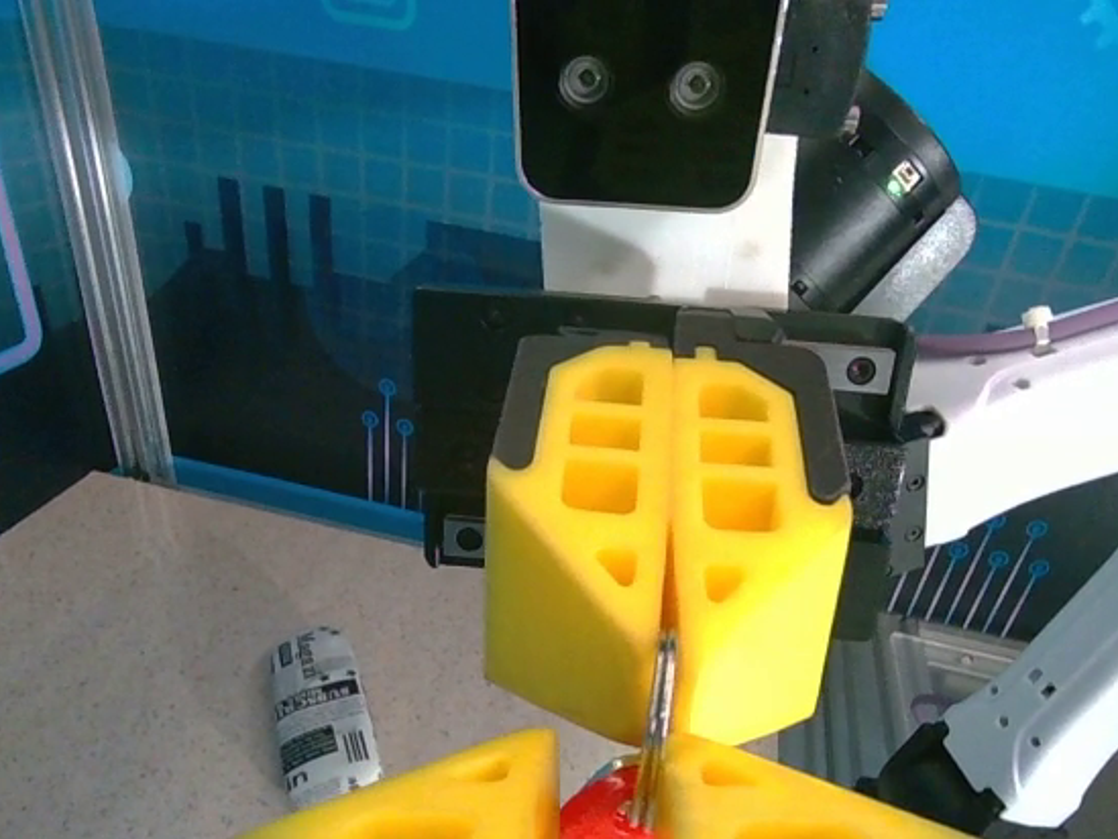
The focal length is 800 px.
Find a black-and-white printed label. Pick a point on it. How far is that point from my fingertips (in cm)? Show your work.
Where the fingertips would meet: pixel (603, 774), depth ≈ 9.3 cm
Black-and-white printed label: pixel (322, 717), depth ≈ 53.6 cm
Forward = object depth − fingertip depth = 53.6 − 9.3 = 44.3 cm
Right of the fingertips ≈ -18.4 cm
Down from the fingertips ≈ 12.5 cm
Total distance = √(forward² + right² + down²) = √(44.3² + (-18.4)² + 12.5²) = 49.6 cm
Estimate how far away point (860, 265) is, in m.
0.216
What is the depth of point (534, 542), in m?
0.100
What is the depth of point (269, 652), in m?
0.629
